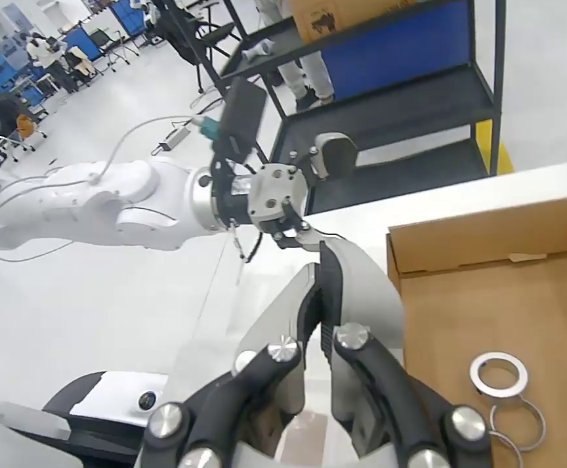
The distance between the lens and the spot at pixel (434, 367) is 12.3 inches.
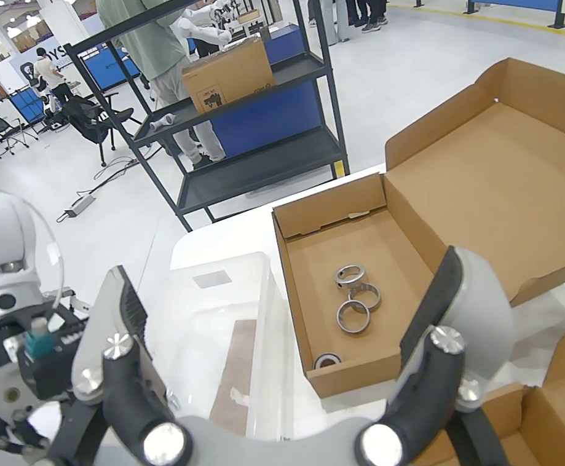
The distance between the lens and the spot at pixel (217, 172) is 62.0 inches.
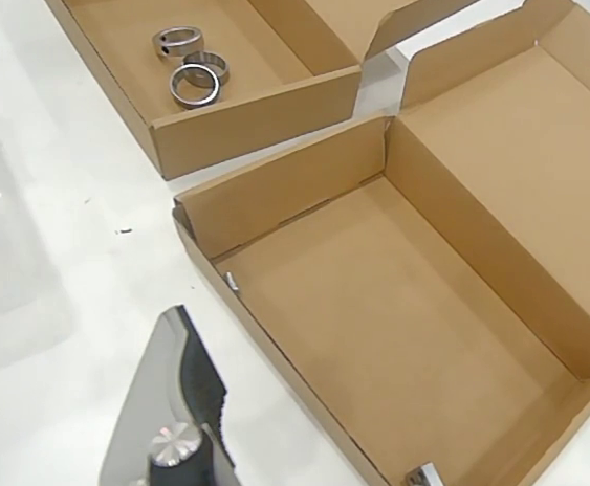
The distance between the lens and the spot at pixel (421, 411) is 15.3 inches.
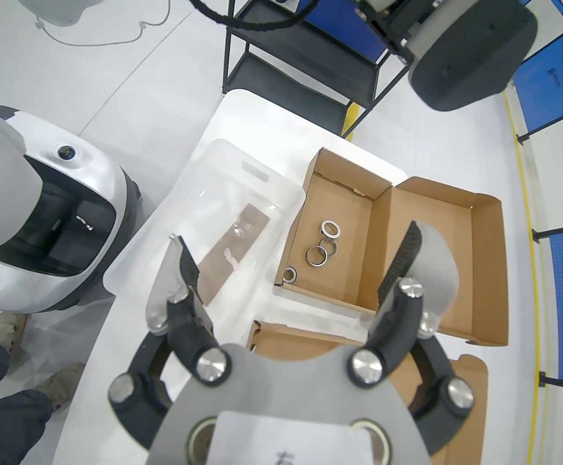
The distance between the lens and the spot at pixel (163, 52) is 49.5 inches.
